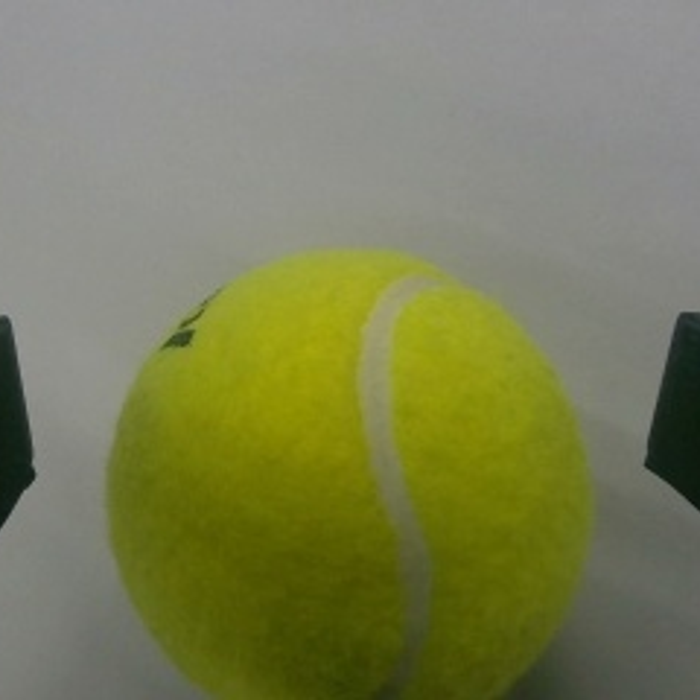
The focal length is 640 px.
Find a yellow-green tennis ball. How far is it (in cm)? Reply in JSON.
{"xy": [351, 488], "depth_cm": 6.2}
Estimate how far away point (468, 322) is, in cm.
7.3
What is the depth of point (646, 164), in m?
0.134
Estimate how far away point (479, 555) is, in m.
0.063
